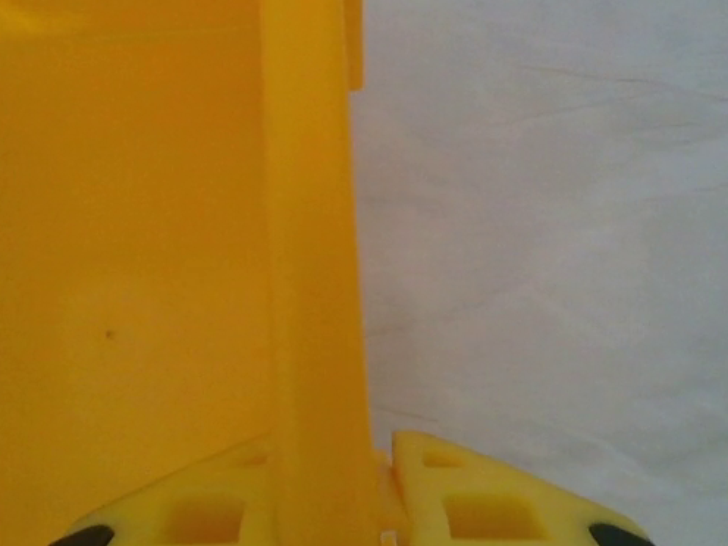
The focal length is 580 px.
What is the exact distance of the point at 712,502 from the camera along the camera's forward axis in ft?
0.488

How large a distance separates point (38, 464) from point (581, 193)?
0.504 ft

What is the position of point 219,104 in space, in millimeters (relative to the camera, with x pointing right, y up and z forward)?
(-38, 44, 146)

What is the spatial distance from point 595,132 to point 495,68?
0.032m

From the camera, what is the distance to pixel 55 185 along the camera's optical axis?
144mm

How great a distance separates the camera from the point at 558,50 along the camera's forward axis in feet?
0.520

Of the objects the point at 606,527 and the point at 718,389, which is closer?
the point at 606,527

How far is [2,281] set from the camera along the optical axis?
142 millimetres

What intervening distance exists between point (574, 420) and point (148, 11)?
15.1 cm

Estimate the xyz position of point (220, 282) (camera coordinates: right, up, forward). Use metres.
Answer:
(-0.035, -0.002, 0.142)

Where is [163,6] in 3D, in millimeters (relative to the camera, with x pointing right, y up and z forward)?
(-51, 68, 142)

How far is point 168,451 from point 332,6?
111mm

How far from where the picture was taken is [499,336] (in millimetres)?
151

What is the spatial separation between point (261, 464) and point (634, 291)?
4.50 inches

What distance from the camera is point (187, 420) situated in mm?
138

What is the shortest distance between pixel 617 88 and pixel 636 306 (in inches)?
2.33

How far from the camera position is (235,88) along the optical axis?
146 millimetres

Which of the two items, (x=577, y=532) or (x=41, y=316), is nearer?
(x=577, y=532)

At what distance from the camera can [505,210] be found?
0.154 metres

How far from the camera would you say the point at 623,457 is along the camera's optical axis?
0.149 meters

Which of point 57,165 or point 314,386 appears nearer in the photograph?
point 314,386
